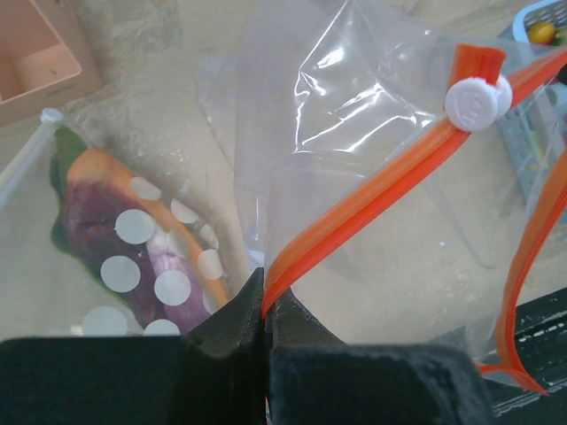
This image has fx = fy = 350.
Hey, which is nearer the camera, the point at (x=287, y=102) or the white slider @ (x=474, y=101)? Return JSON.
{"result": "white slider @ (x=474, y=101)"}

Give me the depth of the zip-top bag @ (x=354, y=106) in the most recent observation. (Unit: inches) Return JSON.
{"result_in": 15.0}

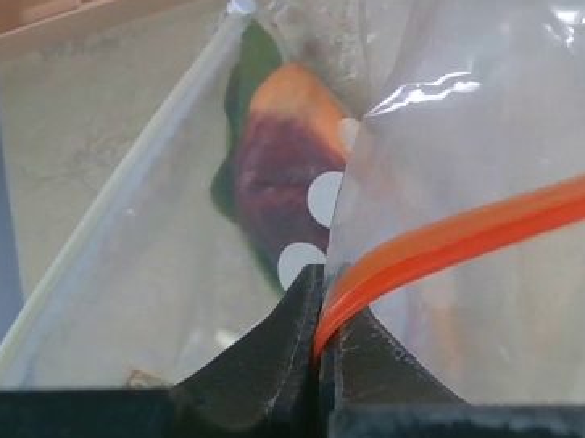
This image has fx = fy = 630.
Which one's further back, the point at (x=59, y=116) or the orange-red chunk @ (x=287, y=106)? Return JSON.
{"result": "point at (x=59, y=116)"}

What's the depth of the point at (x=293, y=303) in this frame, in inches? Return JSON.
{"result_in": 4.6}

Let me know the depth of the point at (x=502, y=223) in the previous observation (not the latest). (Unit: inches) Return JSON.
{"result_in": 15.1}

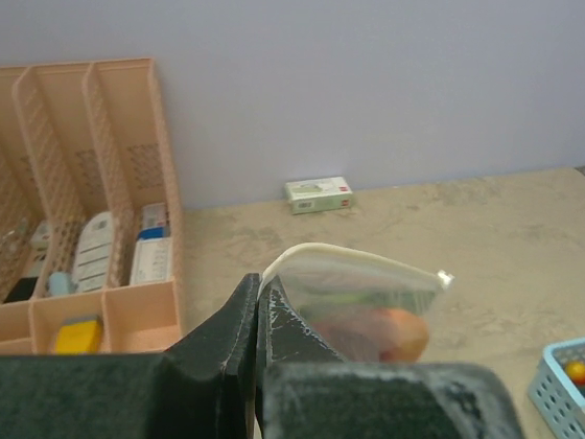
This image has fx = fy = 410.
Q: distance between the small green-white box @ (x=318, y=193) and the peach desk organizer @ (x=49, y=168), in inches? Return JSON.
{"result_in": 16.7}

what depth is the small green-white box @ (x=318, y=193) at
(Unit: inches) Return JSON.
{"result_in": 28.6}

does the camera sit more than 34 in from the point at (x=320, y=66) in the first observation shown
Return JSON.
{"result": false}

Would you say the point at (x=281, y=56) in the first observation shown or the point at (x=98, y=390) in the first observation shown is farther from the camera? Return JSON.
{"result": "point at (x=281, y=56) in the first observation shown"}

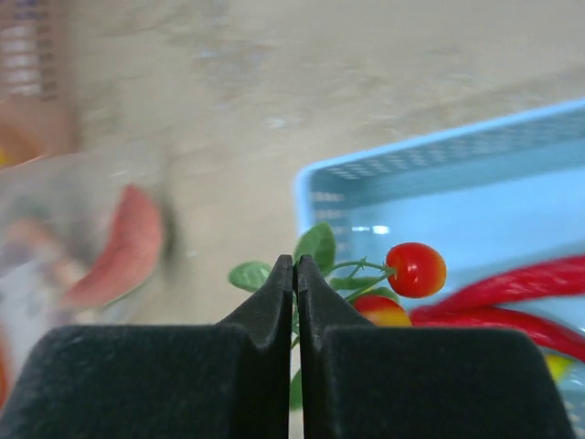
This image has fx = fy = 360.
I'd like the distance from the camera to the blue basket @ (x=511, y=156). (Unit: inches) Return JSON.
{"result_in": 11.1}

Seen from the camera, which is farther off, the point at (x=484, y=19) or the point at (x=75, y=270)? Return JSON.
{"result": "point at (x=75, y=270)"}

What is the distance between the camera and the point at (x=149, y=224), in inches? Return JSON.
{"result_in": 16.3}

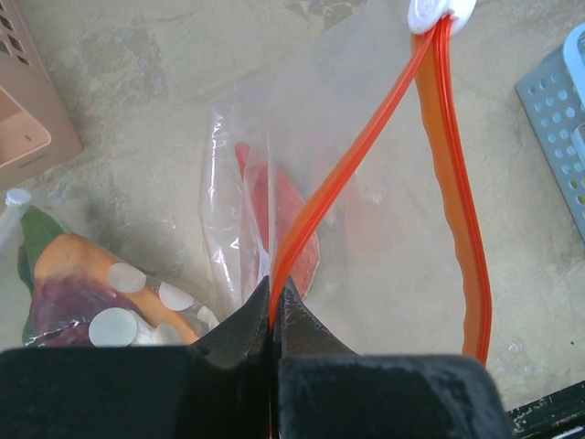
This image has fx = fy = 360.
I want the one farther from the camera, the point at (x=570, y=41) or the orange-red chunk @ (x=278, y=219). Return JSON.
{"result": "orange-red chunk @ (x=278, y=219)"}

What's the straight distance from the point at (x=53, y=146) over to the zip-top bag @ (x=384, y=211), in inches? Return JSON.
{"result_in": 11.8}

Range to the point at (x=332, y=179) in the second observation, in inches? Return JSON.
{"result_in": 12.7}

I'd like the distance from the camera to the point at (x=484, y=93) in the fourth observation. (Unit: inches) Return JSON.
{"result_in": 11.5}

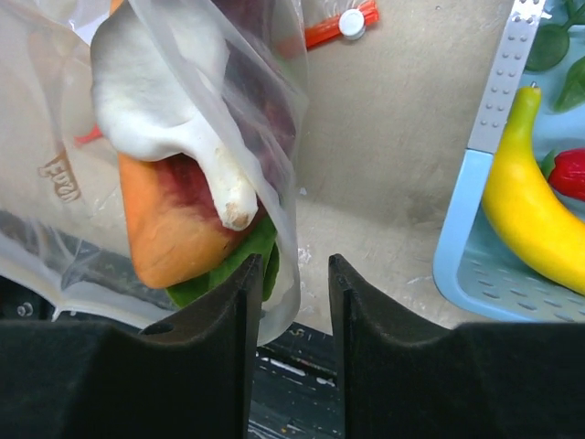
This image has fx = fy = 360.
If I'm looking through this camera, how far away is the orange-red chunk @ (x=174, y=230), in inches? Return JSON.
{"result_in": 5.3}

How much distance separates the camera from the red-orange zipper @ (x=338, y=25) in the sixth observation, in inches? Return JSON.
{"result_in": 8.9}

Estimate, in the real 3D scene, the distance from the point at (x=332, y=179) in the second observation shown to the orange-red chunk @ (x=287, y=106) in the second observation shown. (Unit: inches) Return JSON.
{"result_in": 1.9}

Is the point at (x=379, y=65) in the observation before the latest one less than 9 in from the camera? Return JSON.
{"result": false}

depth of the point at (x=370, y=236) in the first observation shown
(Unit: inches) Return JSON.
{"result_in": 15.0}

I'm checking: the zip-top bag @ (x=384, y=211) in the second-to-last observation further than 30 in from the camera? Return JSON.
{"result": false}

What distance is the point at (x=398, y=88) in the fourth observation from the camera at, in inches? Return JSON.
{"result_in": 12.7}

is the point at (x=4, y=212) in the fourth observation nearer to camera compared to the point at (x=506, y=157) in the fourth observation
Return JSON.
{"result": false}

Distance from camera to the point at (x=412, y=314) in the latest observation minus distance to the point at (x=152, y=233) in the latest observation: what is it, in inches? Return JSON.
{"result_in": -2.0}

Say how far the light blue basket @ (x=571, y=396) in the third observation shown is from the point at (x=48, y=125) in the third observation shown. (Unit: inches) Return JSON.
{"result_in": 28.3}

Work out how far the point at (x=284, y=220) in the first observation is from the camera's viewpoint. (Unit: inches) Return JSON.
{"result_in": 15.1}

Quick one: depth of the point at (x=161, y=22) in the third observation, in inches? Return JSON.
{"result_in": 21.8}

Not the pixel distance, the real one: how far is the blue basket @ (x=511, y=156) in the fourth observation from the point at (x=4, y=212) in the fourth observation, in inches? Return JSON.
{"result_in": 22.8}

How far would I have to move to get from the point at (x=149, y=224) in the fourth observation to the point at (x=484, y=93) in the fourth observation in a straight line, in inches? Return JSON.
{"result_in": 14.3}

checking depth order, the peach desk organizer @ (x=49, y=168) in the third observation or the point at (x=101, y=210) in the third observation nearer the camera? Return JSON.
{"result": "peach desk organizer @ (x=49, y=168) in the third observation"}

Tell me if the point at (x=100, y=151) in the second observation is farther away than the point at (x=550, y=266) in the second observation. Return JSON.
{"result": true}

